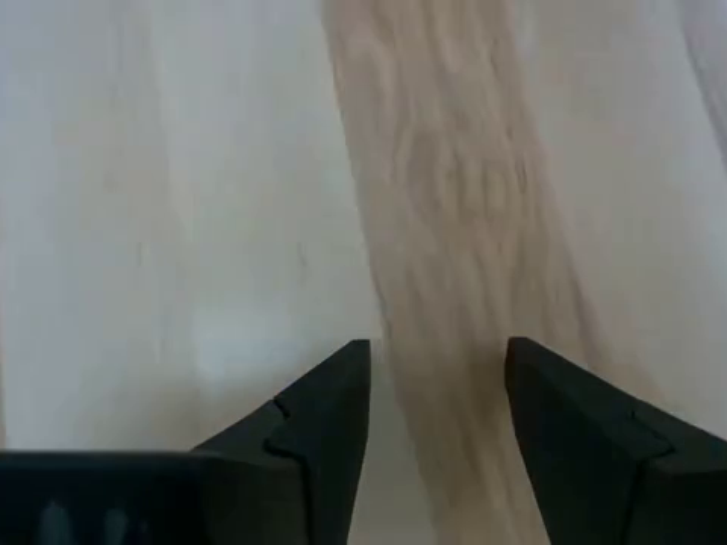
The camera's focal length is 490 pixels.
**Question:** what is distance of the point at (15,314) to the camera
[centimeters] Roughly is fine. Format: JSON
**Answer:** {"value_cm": 12}

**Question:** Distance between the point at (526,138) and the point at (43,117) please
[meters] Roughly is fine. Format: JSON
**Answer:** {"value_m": 0.12}

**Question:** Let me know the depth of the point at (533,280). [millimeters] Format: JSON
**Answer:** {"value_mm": 113}

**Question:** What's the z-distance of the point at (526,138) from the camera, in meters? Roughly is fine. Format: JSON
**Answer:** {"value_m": 0.12}

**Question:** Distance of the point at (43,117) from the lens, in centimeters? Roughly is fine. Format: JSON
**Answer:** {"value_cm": 12}

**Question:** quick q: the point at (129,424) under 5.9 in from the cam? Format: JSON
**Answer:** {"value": true}

